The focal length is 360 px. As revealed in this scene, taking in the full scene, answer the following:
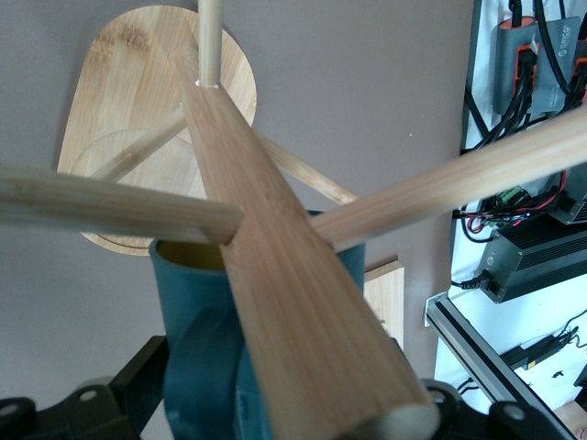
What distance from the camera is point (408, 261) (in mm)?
513

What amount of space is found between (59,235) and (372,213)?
0.333 m

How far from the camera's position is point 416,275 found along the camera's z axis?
53.8 centimetres

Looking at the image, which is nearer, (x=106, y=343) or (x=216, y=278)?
(x=216, y=278)

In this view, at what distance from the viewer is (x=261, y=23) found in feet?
0.909

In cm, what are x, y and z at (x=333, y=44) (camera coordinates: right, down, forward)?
(3.2, -15.5, 30.5)

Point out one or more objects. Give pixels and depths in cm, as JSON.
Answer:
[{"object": "cup", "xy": [192, 368], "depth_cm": 9.4}]

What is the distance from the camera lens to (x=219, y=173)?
0.102m

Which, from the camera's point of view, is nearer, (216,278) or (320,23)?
(216,278)

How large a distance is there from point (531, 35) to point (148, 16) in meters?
0.345

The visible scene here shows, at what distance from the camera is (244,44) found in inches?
11.06

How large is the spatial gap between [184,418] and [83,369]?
41.3 cm

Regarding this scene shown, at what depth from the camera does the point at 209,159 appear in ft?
0.368

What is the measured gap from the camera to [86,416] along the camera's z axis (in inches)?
3.73

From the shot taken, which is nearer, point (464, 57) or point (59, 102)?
point (59, 102)

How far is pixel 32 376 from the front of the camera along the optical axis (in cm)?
39.8

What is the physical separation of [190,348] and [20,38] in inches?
10.14

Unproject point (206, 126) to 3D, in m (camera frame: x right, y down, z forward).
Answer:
(-0.033, -0.036, 0.130)
